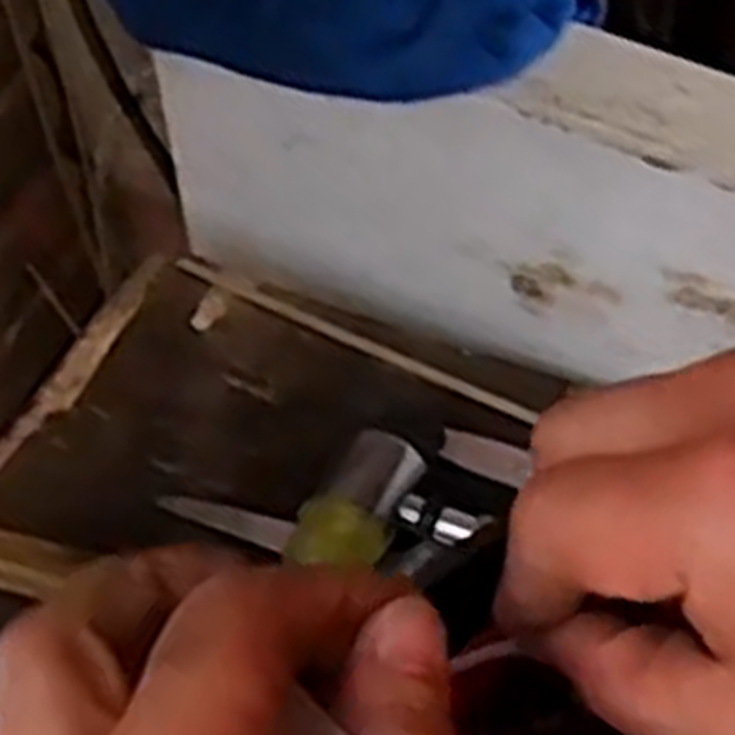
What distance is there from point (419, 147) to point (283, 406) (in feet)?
0.369

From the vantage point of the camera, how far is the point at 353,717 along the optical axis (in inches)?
9.50

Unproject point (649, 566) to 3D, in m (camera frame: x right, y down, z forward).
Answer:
(0.048, 0.034, 0.252)

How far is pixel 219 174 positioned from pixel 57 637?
40.6 centimetres

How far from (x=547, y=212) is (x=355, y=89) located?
8.4 centimetres

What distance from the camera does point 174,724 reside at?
21.4 centimetres

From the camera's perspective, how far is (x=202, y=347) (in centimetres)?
60.9

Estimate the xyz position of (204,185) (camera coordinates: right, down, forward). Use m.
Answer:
(-0.067, -0.076, 0.648)

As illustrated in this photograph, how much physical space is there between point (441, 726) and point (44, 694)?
0.063 m

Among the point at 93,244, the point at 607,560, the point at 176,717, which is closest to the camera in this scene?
the point at 176,717

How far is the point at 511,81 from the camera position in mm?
548

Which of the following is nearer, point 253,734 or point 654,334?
point 253,734

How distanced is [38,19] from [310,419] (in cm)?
29.2

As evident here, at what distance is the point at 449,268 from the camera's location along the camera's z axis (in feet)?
2.029

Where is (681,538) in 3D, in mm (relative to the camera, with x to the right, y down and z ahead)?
(52, 28, 243)

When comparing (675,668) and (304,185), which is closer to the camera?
(675,668)

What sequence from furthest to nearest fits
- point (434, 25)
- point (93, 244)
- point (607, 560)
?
point (93, 244) → point (434, 25) → point (607, 560)

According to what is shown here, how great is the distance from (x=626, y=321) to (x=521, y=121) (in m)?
0.095

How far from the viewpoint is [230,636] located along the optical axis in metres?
0.235

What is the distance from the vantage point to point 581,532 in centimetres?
26.0

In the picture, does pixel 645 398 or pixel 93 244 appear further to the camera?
pixel 93 244

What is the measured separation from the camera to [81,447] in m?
0.584

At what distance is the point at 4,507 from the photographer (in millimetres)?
565
